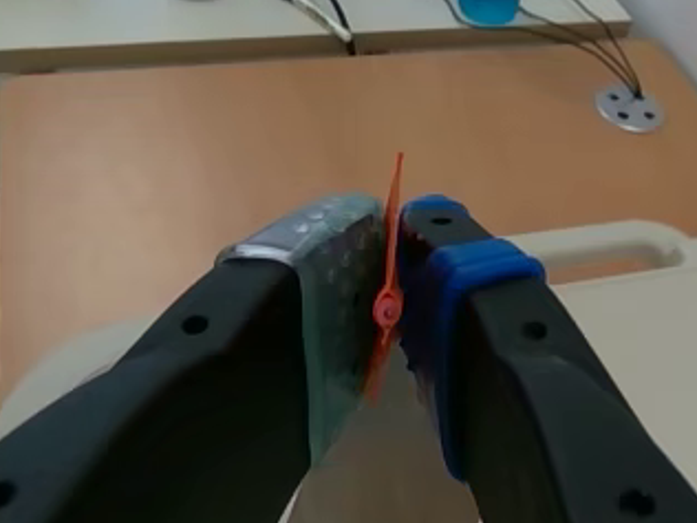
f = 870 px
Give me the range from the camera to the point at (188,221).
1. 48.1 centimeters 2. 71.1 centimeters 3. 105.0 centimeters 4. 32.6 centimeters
2. 71.1 centimeters
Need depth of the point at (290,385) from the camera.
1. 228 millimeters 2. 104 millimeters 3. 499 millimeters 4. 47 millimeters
2. 104 millimeters
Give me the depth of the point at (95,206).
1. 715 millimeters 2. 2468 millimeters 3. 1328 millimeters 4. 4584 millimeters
1. 715 millimeters
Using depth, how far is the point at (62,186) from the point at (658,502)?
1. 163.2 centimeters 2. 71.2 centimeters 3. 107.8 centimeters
2. 71.2 centimeters
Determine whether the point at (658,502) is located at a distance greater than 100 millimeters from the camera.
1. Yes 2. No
2. No
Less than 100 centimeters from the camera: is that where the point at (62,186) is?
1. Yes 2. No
1. Yes
